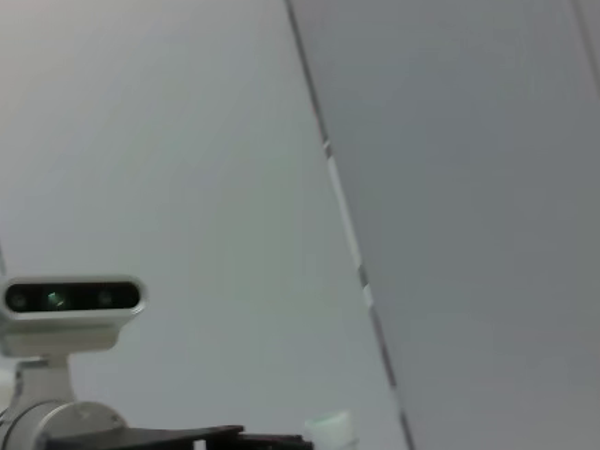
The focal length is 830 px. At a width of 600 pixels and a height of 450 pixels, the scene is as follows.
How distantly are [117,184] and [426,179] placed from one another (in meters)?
0.339

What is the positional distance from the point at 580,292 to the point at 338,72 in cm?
41.0

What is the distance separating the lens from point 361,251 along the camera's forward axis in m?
1.019

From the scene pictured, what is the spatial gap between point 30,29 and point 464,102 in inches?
18.86

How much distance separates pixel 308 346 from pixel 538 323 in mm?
295

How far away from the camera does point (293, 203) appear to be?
100.5 cm

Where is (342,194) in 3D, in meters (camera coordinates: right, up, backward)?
(0.052, 0.038, -1.032)

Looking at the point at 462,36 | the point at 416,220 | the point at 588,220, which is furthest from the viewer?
the point at 416,220

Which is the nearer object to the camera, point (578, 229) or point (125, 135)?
point (578, 229)

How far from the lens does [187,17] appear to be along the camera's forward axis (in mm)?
1001

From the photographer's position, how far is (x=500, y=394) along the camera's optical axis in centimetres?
83.9

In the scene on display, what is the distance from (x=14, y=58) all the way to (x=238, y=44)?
0.870ft

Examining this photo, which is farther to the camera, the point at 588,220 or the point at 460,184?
the point at 460,184

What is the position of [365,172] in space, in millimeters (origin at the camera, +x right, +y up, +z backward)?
(77, 62, -979)

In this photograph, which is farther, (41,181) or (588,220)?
(41,181)

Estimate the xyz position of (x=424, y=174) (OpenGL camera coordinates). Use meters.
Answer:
(0.131, 0.052, -0.882)

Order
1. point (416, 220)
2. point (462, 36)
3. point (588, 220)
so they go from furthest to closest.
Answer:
point (416, 220) > point (462, 36) > point (588, 220)

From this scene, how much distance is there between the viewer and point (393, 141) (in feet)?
3.026

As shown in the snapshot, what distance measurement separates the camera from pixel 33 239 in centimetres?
87.6

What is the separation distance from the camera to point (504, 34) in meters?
0.752

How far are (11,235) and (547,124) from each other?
0.541 m

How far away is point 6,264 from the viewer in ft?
2.821

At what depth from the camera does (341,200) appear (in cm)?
103.1
